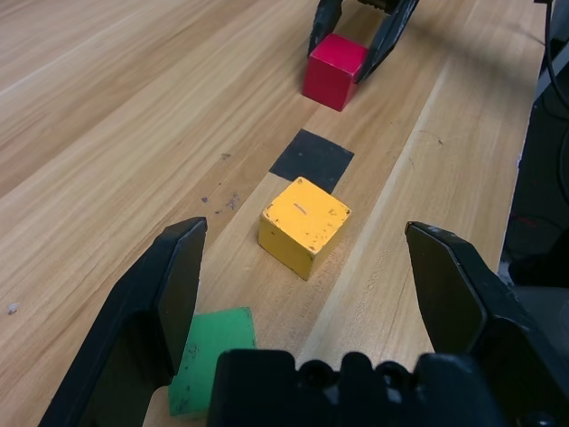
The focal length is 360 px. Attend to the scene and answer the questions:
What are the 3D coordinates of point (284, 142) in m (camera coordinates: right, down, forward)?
(0.000, -0.057, 0.285)

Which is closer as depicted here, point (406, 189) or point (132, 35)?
point (406, 189)

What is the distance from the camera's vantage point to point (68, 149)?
0.26 meters

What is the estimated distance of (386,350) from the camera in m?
0.20

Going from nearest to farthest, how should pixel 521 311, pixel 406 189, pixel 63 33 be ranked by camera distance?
pixel 521 311
pixel 406 189
pixel 63 33

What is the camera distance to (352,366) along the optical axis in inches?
2.43

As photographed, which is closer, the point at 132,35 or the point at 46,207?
the point at 46,207

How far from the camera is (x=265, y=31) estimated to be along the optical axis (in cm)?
37.3

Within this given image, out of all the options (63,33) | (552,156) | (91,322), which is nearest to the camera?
(91,322)

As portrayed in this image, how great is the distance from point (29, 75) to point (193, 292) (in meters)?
0.31

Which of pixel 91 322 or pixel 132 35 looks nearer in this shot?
pixel 91 322

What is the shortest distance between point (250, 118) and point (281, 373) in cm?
26.1

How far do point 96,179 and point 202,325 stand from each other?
0.499ft

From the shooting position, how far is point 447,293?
0.09 metres

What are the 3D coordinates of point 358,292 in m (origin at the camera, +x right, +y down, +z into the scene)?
(0.045, 0.048, 0.219)

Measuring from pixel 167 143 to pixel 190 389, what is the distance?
18.9cm

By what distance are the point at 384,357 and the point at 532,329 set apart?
13.9 cm

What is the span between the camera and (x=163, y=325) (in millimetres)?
78

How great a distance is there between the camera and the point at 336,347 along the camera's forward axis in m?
0.20

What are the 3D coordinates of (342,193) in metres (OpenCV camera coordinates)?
(0.043, -0.014, 0.262)

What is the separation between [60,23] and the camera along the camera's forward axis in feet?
1.15

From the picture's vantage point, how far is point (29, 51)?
32.2 cm

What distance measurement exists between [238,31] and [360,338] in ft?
1.06
